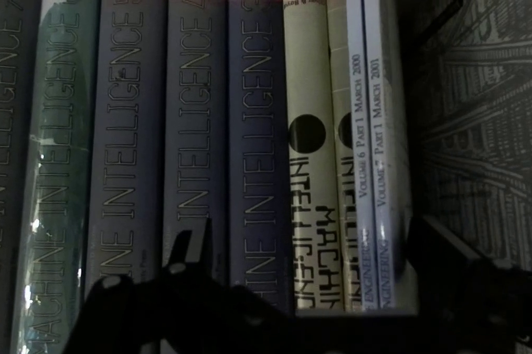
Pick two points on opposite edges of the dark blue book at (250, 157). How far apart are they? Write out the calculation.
Real span ≈ 3.5 cm
Opposite edges: (229, 158), (288, 156)
Span in pixels = √((288 − 229)² + (158 − 156)²) = 59 px
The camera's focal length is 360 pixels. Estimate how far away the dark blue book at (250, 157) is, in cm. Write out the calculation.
Distance = focal length × real span ÷ span in pixels = 360 × 3.5 ÷ 59 = 21.4 cm
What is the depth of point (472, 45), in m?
0.175
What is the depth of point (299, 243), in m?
0.209
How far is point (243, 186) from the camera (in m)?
0.213
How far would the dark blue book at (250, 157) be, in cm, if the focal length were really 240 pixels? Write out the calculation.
Distance = focal length × real span ÷ span in pixels = 240 × 3.5 ÷ 59 = 14.2 cm
